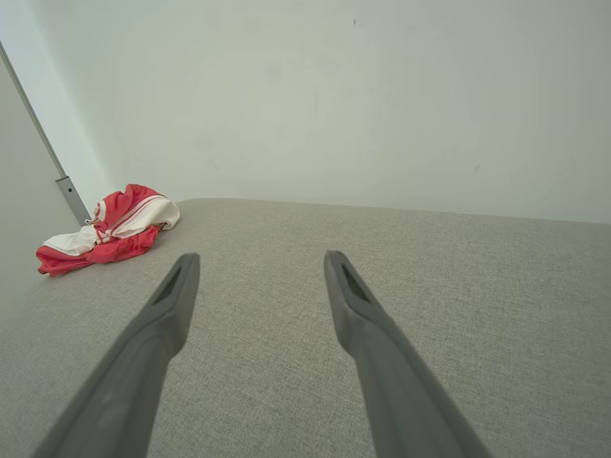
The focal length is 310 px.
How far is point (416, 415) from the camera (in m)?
0.060
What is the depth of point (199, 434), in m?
0.204
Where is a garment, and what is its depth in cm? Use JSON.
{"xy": [135, 212], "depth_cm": 47.9}
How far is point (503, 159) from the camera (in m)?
0.470
